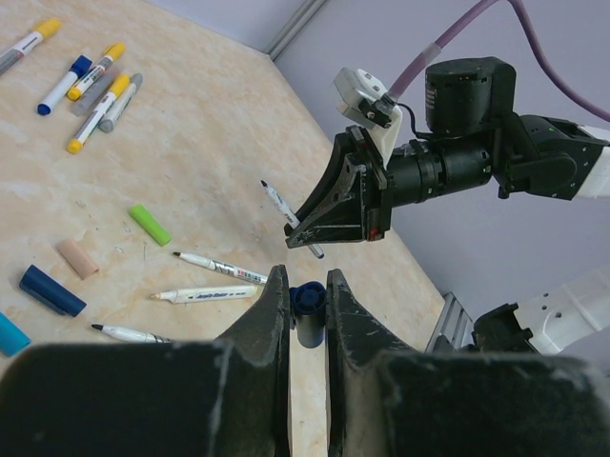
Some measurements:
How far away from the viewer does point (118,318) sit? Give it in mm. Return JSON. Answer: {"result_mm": 266}
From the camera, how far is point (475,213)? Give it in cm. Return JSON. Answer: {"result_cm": 79.6}
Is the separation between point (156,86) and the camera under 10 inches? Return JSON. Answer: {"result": false}
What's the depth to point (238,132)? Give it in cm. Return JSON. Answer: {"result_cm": 56.0}
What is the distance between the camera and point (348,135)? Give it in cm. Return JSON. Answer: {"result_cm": 34.3}
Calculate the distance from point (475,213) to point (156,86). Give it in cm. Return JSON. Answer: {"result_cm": 65.6}
